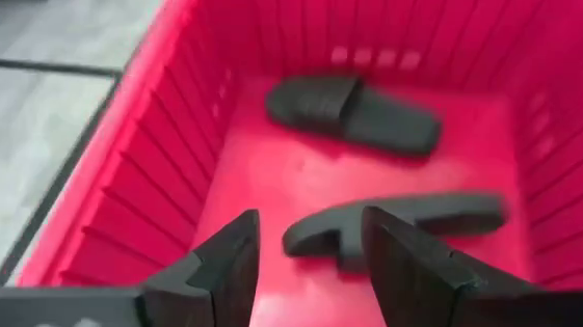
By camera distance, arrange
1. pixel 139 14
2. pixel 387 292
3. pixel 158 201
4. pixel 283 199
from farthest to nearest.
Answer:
1. pixel 139 14
2. pixel 283 199
3. pixel 158 201
4. pixel 387 292

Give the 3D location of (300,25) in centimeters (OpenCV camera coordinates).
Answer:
(1.2, -18.0, 43.9)

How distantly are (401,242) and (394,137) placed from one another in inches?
15.26

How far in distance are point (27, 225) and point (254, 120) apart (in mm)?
1638

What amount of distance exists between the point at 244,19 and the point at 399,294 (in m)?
0.431

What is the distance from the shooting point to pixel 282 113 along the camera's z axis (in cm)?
46.8

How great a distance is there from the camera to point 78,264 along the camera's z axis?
0.761 feet

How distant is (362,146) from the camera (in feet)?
1.510

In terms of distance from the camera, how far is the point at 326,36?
1.466 ft

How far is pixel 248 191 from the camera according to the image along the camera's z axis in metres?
0.447

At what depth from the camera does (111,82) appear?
1961 millimetres

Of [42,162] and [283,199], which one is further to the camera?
[42,162]

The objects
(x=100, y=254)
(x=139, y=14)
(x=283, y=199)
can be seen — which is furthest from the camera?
(x=139, y=14)

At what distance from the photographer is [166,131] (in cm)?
32.8

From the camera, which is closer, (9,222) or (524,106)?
(524,106)

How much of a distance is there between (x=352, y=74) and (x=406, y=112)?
0.317ft

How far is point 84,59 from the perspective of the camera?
210.8cm

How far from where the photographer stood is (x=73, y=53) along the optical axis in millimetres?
2157

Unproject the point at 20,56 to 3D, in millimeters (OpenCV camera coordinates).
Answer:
(-1850, -731, 2228)

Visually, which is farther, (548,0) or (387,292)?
(548,0)

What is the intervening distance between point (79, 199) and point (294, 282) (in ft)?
0.808

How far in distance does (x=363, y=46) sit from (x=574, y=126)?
9.67 inches

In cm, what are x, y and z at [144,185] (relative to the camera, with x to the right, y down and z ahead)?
(-13.4, 2.0, 30.4)
